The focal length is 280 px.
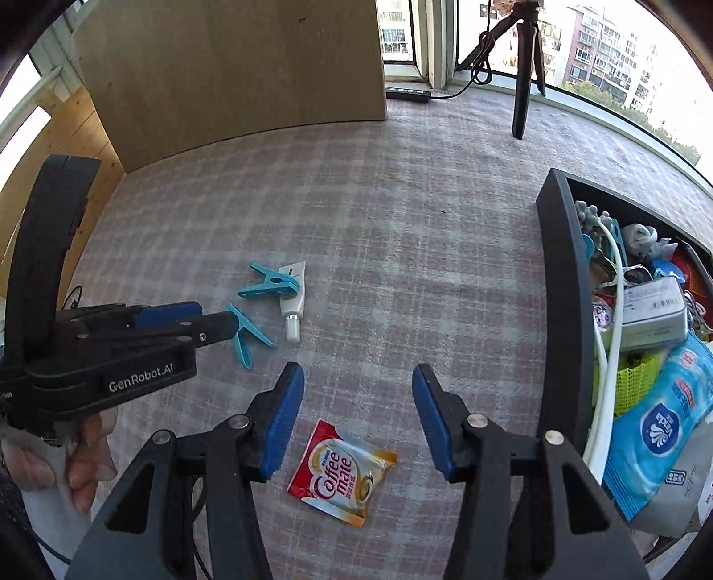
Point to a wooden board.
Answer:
(232,66)

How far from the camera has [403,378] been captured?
7.04 inches

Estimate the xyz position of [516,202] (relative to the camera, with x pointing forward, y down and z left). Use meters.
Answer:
(0.211, -0.091, -0.147)

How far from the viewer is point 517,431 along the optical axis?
15.0 centimetres

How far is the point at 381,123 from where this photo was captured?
27.2 centimetres

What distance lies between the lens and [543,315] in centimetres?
17.5

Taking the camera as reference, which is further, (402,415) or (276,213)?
(276,213)

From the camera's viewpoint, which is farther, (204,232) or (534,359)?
(204,232)

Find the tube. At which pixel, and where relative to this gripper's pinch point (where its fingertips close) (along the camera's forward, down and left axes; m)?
(295,301), offset (0.066, -0.036, 0.045)

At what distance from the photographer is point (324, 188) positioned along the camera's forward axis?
0.24m

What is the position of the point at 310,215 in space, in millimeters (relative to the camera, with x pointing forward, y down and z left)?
(233, -76, 41)

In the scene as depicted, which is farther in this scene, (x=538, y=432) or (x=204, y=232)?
(x=204, y=232)

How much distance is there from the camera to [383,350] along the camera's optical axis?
186 mm

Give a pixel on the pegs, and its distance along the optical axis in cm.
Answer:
(255,329), 19.3 cm

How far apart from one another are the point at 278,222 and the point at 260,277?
0.06 meters

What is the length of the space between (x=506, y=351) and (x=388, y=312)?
0.09 meters

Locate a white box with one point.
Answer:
(652, 310)

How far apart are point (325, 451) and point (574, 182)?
0.951ft

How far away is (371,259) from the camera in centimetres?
21.2

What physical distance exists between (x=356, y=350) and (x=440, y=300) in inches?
2.78

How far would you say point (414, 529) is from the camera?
0.14m

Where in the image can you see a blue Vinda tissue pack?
(658,423)

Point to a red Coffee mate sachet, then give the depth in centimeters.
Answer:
(342, 477), 15.5 centimeters
